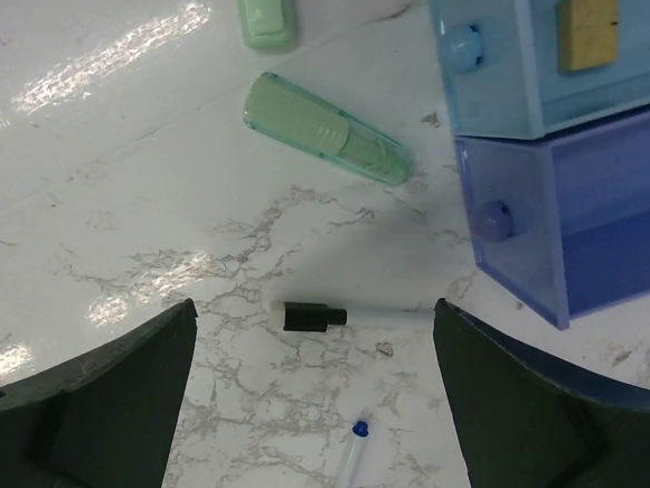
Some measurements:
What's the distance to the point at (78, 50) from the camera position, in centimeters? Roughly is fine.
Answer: 20 centimeters
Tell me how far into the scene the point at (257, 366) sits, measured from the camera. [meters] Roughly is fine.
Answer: 0.25 meters
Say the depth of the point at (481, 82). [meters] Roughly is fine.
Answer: 0.18 meters
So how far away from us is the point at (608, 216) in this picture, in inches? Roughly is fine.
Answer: 10 inches
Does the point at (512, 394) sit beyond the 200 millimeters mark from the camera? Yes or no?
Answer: no
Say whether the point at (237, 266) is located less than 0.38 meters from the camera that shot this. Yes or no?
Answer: yes
